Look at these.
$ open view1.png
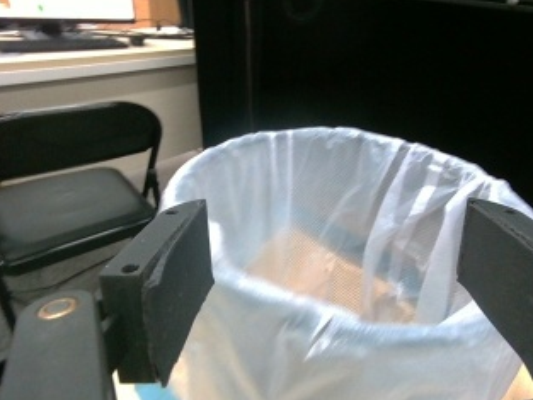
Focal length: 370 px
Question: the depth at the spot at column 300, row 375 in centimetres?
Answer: 14.9 centimeters.

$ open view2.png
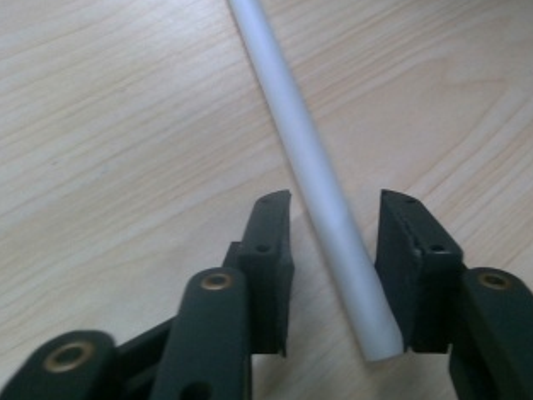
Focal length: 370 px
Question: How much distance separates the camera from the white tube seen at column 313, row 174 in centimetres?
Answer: 12.0 centimeters.

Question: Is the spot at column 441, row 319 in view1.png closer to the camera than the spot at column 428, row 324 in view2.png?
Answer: Nope.

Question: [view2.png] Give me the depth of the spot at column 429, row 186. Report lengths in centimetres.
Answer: 11.9 centimeters.

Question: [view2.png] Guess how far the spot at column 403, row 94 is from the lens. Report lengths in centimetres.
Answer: 13.6 centimeters.

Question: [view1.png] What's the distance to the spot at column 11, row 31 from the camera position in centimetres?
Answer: 151.2 centimeters.

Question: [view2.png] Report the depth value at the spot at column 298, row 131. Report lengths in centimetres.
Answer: 12.7 centimeters.

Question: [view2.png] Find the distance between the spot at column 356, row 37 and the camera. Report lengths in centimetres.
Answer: 14.9 centimeters.

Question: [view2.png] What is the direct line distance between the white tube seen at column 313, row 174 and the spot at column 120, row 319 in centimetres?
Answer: 7.2 centimeters.

